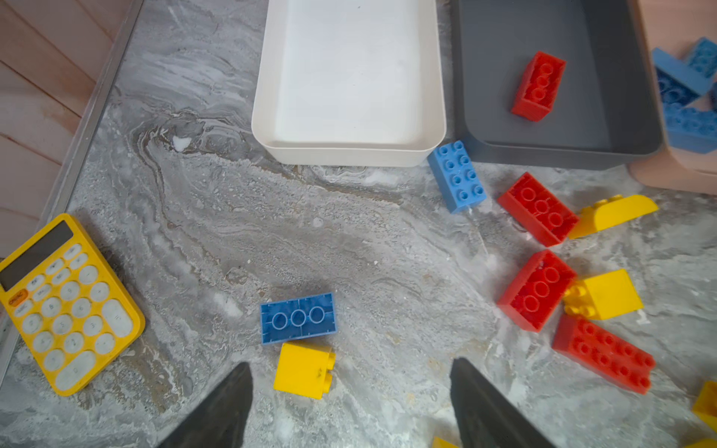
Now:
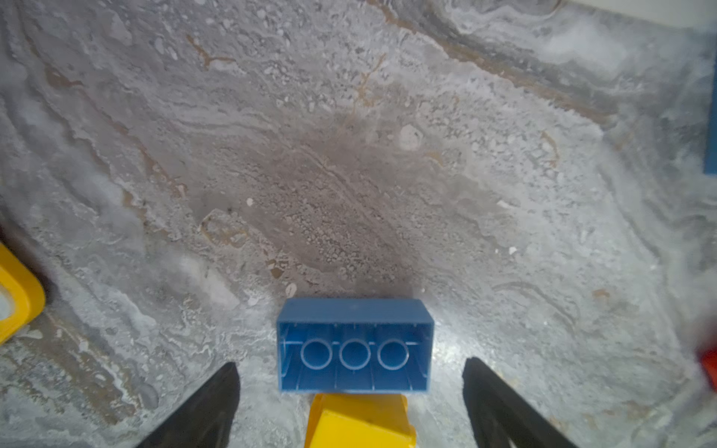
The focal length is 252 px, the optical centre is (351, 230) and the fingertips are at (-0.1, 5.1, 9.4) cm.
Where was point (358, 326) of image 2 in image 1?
[299, 304]
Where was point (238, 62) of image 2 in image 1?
[244, 207]
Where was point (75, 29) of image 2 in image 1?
[182, 207]
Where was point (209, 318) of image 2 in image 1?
[226, 326]
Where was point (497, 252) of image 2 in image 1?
[369, 264]
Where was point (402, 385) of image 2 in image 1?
[323, 330]
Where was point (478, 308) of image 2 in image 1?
[367, 296]
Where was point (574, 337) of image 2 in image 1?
[423, 303]
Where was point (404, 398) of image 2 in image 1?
[332, 350]
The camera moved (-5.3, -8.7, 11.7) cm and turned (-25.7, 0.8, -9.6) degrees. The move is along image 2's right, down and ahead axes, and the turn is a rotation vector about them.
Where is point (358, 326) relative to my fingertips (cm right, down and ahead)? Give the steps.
In image 1: (299, 304)
Lens distortion: small
Corrected for the turn = (299, 304) rotated by (25.7, -0.8, 9.6) degrees = (294, 179)
Parallax in y = 179 - 326 = -147 px
Pixels from centre = 179 - 230 = -51 px
Depth = (focal length · move down - pixels from centre · move ahead) / parallax = (252 · (-8.7) - (-51) · 11.7) / (-147) = (-2192.4 - (-596.7)) / (-147) = -1595.7 / (-147) = 10.9 cm
Right of the camera ≈ 0.3 cm
Down from the camera ≈ 3.8 cm
From the fingertips = (right, down, depth) - fingertips = (0.3, 3.8, 10.9) - (-0.1, 5.1, 9.4) = (0.4, -1.3, 1.5) cm
Would the fingertips close on that exact spot? no
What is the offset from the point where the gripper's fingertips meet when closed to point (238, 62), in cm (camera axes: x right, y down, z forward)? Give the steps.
In image 1: (244, 207)
Lens distortion: small
Corrected for the turn = (244, 207) rotated by (25.7, -0.8, 9.6) degrees = (237, 56)
Parallax in y = 56 - 62 = -6 px, too small to triangulate
Depth by eye ≈ 10.5 cm
Right of the camera ≈ -4.7 cm
Down from the camera ≈ -6.6 cm
From the fingertips = (right, down, depth) - fingertips = (-4.7, -6.6, 10.5) - (-0.1, 5.1, 9.4) = (-4.6, -11.7, 1.1) cm
Would the fingertips close on that exact spot? no
